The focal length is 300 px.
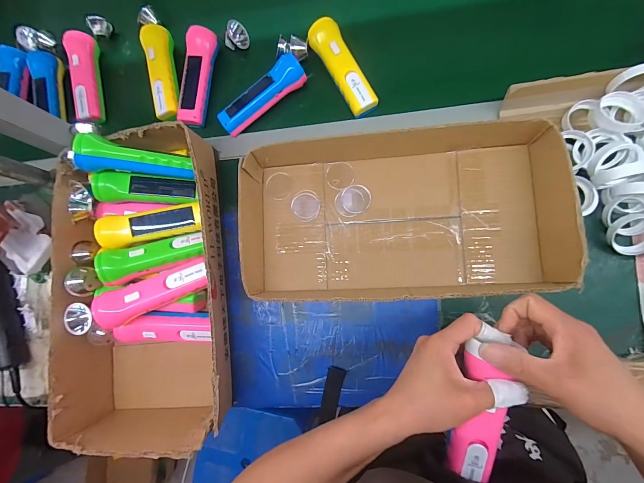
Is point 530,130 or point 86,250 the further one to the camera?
point 86,250

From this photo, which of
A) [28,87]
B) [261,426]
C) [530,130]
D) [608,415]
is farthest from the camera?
[261,426]

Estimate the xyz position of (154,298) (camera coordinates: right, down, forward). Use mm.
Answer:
(-230, 78, 407)

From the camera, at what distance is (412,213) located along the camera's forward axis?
0.443 metres

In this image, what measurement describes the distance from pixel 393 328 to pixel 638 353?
31.0 centimetres

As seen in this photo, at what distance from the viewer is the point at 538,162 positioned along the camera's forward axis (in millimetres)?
406

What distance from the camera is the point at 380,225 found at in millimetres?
448

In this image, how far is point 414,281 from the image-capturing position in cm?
42.8

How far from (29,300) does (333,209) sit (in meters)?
0.565

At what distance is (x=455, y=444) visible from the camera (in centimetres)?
30.3

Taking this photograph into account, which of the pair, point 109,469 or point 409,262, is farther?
point 109,469

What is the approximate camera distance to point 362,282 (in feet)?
1.446

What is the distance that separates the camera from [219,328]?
39.9cm

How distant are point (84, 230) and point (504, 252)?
629 mm

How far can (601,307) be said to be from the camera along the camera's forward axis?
15.90 inches

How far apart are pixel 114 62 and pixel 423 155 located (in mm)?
632

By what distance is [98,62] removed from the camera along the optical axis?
56.1 centimetres

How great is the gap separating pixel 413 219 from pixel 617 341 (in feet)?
1.016

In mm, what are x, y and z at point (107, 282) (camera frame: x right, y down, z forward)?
(-289, 56, 398)

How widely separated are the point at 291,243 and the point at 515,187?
33.3 centimetres

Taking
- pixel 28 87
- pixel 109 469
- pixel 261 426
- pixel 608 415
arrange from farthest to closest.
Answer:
pixel 109 469 > pixel 261 426 > pixel 28 87 > pixel 608 415

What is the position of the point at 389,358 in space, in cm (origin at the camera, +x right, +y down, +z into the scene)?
(9.9, 17.1, 43.0)

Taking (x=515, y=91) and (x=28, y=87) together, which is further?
(x=28, y=87)
